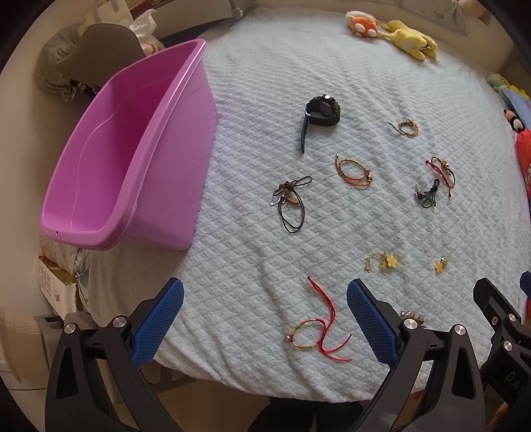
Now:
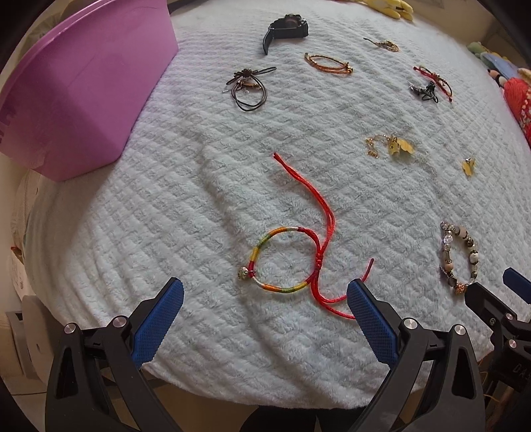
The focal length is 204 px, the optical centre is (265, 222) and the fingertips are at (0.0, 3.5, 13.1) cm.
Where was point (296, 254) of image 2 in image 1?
[313, 329]
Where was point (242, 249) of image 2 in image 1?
[287, 327]
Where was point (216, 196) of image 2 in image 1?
[273, 297]
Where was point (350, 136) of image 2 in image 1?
[356, 256]
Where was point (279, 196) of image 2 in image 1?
[308, 298]
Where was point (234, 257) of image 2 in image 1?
[282, 329]
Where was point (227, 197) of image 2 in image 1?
[279, 299]
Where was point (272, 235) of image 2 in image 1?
[303, 323]
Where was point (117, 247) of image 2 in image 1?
[204, 316]
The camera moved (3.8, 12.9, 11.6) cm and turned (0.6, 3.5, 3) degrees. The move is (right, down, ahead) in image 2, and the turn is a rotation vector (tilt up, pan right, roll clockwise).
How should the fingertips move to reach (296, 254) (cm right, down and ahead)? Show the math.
Same point in image 1: (313, 329)
Lens distortion: too large to triangulate
Depth by eye: about 14.0 cm
Right of the camera = (x - centre x) * depth / focal length = (296 - 265) * 14.0 / 204 = 2.1 cm
Down from the camera = (y - centre y) * depth / focal length = (254 - 222) * 14.0 / 204 = 2.2 cm
Offset = (right, down, depth) - fingertips = (2.1, 2.2, 14.0) - (0.0, 3.5, 13.1) = (2.1, -1.3, 0.9) cm
Between the fingers? maybe
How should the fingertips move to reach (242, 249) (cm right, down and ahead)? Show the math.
Same point in image 1: (287, 327)
Lens distortion: too large to triangulate
Depth by eye: about 14.5 cm
Right of the camera = (x - centre x) * depth / focal length = (242 - 265) * 14.5 / 204 = -1.6 cm
Down from the camera = (y - centre y) * depth / focal length = (249 - 222) * 14.5 / 204 = 1.9 cm
Offset = (right, down, depth) - fingertips = (-1.6, 1.9, 14.5) - (0.0, 3.5, 13.1) = (-1.6, -1.6, 1.4) cm
Between the fingers? no
